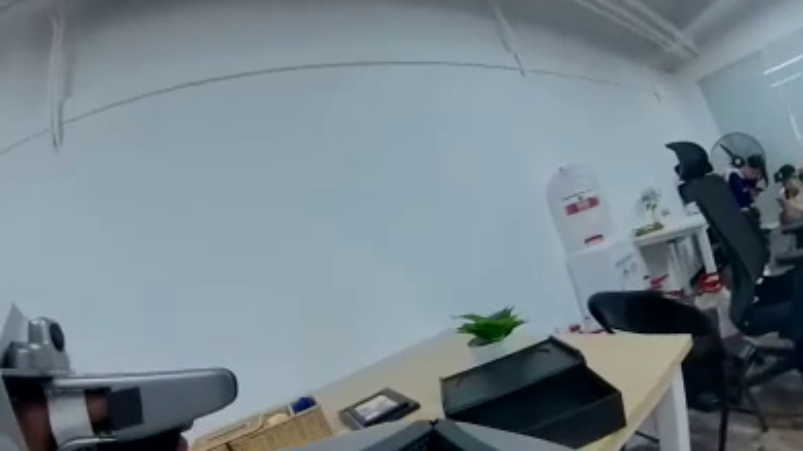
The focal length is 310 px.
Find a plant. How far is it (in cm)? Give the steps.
Pixel: (491, 326)
Opposite edges: (460, 332), (523, 322)
Span in the image = √((523 − 460)² + (332 − 322)²) = 64 px
Physical span ≈ 13.8 cm
Distance from the camera = focal length × physical span / span in the image = 310 × 13.8 / 64 = 66.8 cm
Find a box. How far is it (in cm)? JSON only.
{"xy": [538, 396], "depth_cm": 46.5}
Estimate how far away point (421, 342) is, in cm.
128.0
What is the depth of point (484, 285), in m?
1.503
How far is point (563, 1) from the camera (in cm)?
250.0
